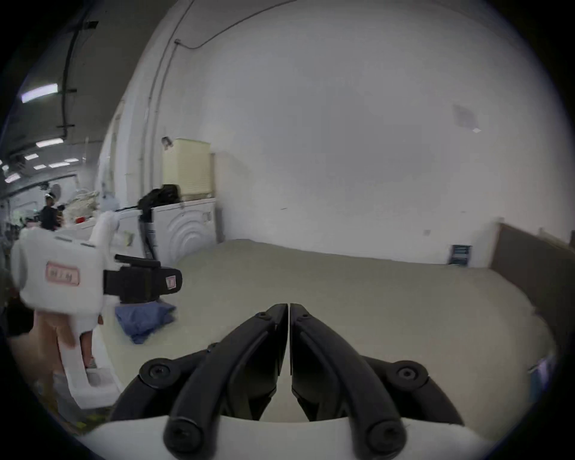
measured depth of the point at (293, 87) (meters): 0.95
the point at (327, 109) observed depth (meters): 0.91
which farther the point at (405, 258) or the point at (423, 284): point at (405, 258)
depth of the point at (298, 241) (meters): 1.19
